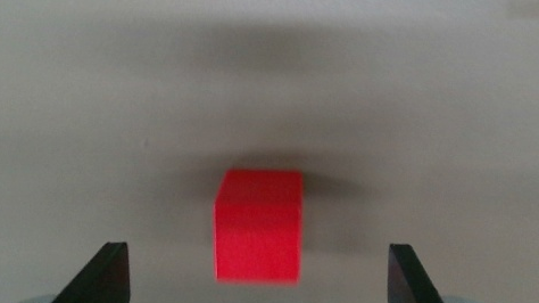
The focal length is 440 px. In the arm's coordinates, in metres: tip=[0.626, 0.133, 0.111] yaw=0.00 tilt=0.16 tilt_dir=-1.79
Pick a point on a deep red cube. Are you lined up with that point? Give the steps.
Deep red cube: pixel (257, 207)
Spot straight below the gripper: (278, 137)
Gap right in the image: about -0.009 m
Gap up in the image: about -0.024 m
Image right, in the arm's axes = (cos(yaw), sin(yaw)) = (cos(0.00), sin(0.00)) = (1.000, 0.000)
Image up, in the arm's axes = (-sin(yaw), cos(yaw)) = (0.000, 1.000)
Move = gap right * image right + gap up * image up = -0.009 * (1.000, 0.000) + (-0.024) * (0.000, 1.000) = (-0.009, -0.024) m
Goal = tip + move = (0.626, 0.133) + (-0.009, -0.024) = (0.617, 0.109) m
Length of the move = sqrt((-0.009)^2 + (-0.024)^2) = 0.026 m
Lined up (within 0.02 m)? 0.026 >= 0.02, so no
